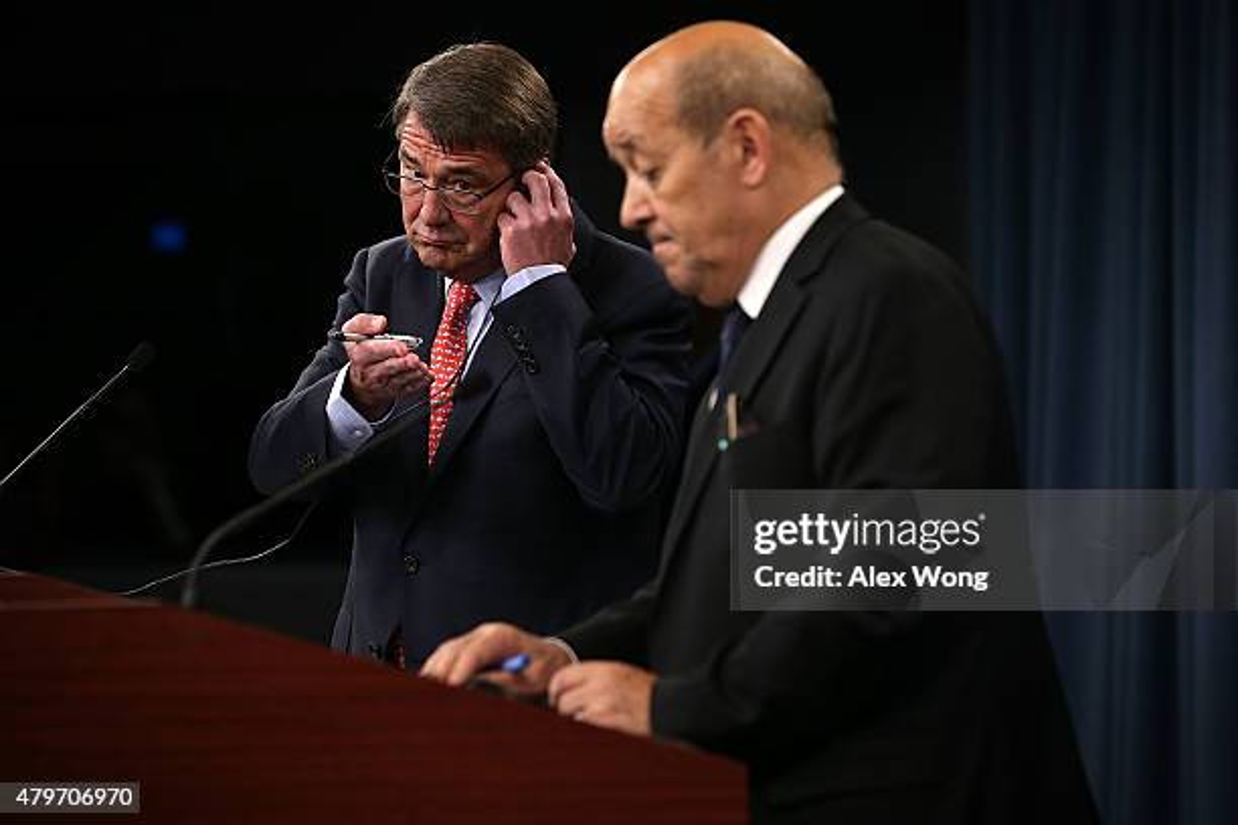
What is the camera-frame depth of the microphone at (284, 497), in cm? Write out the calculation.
Opposite edges: (179, 600), (423, 398)
Real size across the view ≈ 33.1 cm
Apparent size = √((423 − 179)² + (600 − 398)²) = 317 px
Focal length ≈ 7720 px
Depth = focal length × real size ÷ apparent size = 7720 × 33.1 ÷ 317 = 806.1 cm
